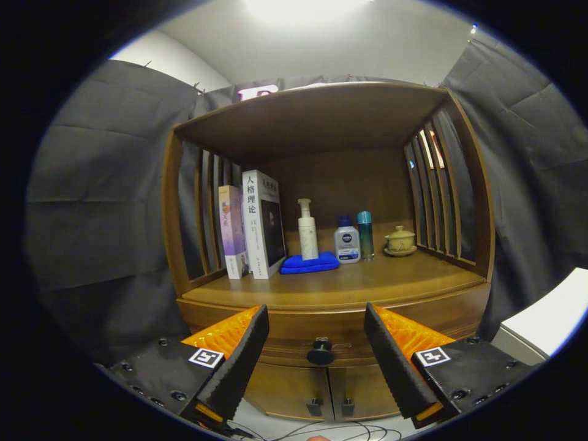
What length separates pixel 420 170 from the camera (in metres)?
0.444

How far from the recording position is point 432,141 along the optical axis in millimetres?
348

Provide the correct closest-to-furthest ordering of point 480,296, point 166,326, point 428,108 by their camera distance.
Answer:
point 480,296, point 428,108, point 166,326

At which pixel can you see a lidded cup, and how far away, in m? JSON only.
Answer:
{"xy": [400, 240], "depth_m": 0.456}

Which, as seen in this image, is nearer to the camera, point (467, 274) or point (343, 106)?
point (467, 274)

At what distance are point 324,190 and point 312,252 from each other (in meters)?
0.233

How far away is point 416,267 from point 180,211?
945 millimetres

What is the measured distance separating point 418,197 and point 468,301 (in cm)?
39.8

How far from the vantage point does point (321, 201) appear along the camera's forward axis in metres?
0.617

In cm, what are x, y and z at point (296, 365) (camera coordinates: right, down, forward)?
(-0.6, 27.0, 24.4)

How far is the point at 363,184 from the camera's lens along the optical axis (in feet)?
1.931

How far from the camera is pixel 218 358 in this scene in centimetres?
6.4

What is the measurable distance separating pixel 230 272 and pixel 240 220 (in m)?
0.141

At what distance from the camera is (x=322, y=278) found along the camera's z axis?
38.1 cm

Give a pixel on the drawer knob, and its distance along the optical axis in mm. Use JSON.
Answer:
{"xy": [321, 351], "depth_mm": 205}

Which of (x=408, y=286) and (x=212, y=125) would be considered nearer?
(x=408, y=286)

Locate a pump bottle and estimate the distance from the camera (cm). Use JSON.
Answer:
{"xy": [307, 231], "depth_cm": 51.0}

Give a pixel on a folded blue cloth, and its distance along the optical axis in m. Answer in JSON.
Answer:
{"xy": [309, 264], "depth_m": 0.444}

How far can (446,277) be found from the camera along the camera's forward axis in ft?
0.844

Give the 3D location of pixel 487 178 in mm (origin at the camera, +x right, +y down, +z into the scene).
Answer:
(288, -80, 189)

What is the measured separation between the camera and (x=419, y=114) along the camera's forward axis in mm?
327
